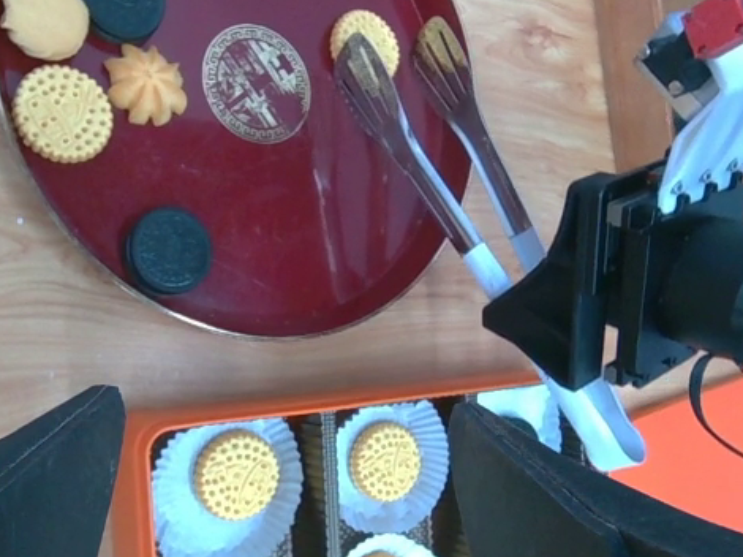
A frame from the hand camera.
1. Quick one: the golden cookie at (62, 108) wider than 3 centimetres? Write 1 for yes and 0 for no.
1
2. For the orange compartment tray at (690, 473), the stationary target, which direction must the golden cookie be moved horizontally in the image?
right
3. depth check: moving the golden cookie to the orange compartment tray at (690, 473), does it go closer to the camera or farther from it?
farther
4. quick one: does the orange compartment tray at (690, 473) move right or left to get to the red tray at (309, 208)?
left
